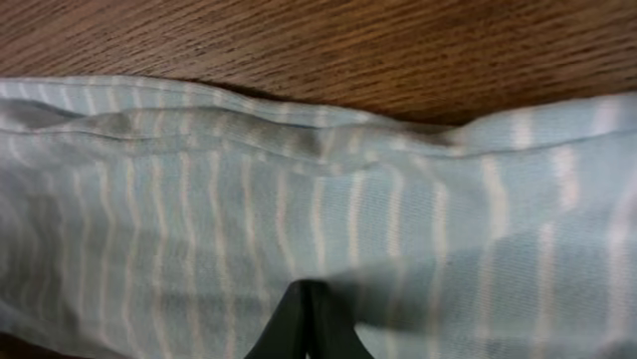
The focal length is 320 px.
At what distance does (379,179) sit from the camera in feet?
0.274

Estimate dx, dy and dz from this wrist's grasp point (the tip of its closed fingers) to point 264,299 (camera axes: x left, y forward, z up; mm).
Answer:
(16, 7, -3)

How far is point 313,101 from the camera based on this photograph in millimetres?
87

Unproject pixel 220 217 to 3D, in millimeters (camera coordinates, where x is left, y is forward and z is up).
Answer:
(29, 100, -12)

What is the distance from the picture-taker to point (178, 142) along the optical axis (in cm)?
10.0

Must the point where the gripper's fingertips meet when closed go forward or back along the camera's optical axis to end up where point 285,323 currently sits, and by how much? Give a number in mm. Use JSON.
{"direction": "back", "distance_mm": 28}

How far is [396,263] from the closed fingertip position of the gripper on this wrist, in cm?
2.7

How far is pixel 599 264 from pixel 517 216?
0.065ft

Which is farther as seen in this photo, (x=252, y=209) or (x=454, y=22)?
(x=252, y=209)

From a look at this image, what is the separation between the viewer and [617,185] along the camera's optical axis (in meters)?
0.066

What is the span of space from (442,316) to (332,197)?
42mm

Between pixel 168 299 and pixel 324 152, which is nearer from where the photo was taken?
pixel 324 152

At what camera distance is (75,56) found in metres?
0.108

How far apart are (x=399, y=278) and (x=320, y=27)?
6.9cm

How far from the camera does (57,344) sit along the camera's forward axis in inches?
5.28

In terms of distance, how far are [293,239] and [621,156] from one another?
77mm

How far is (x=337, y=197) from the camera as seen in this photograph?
3.45 inches

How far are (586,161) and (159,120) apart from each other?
4.40 inches

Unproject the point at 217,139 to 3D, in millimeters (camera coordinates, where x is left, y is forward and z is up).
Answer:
(29, 95, 12)

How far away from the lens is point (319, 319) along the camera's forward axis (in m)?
0.069

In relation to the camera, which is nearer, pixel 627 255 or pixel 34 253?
pixel 627 255

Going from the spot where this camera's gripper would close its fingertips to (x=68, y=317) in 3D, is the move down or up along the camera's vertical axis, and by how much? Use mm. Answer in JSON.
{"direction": "down", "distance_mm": 22}

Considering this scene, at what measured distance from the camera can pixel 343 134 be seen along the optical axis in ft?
0.275

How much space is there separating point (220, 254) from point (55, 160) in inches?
2.77

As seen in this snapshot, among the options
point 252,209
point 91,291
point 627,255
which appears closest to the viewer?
point 627,255

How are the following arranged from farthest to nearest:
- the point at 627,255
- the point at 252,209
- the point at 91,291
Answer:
1. the point at 91,291
2. the point at 252,209
3. the point at 627,255

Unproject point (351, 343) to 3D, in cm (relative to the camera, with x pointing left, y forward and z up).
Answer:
(-0.7, 6.0, -3.1)
